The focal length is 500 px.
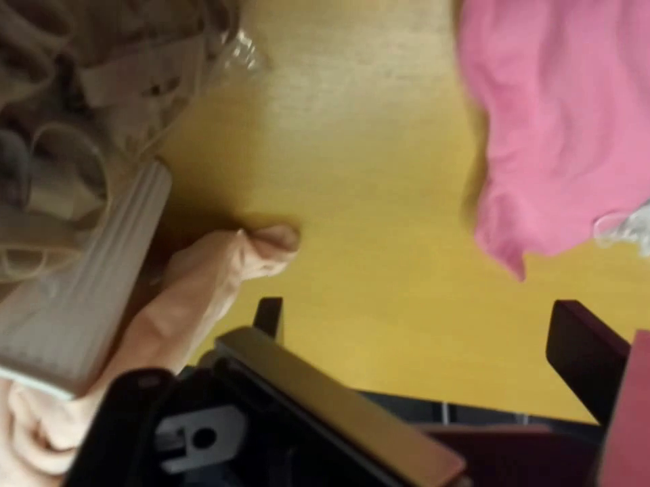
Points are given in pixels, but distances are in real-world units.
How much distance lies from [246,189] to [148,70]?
0.15 metres

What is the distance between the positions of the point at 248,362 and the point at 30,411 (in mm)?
193

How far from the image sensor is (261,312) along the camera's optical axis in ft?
0.47

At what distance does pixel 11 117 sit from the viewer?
14.6 centimetres

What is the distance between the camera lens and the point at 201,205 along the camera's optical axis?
346mm

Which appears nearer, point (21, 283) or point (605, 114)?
point (21, 283)

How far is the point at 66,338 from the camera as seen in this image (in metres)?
0.22

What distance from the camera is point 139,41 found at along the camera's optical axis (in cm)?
17.9

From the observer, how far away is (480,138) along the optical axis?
28.5 cm

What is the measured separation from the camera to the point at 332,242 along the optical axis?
14.27 inches

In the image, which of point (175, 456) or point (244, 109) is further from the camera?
point (244, 109)

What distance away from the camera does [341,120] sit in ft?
0.93

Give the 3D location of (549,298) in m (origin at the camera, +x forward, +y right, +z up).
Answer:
(0.386, 0.175, -0.043)

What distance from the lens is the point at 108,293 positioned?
0.25 meters

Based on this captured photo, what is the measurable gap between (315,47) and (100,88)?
12.1 cm

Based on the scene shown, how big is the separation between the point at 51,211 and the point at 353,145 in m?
0.17

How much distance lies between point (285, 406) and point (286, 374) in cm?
1.1

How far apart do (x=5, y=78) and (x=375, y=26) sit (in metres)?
0.16

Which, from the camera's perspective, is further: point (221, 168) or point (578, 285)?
point (578, 285)

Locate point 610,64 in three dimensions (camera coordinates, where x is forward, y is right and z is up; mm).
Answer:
(235, 134, 85)

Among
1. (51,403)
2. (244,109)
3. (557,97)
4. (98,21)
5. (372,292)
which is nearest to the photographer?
(98,21)

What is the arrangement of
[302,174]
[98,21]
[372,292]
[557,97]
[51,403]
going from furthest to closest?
[372,292], [302,174], [557,97], [51,403], [98,21]

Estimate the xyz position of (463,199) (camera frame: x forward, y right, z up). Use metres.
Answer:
(0.319, 0.089, 0.028)
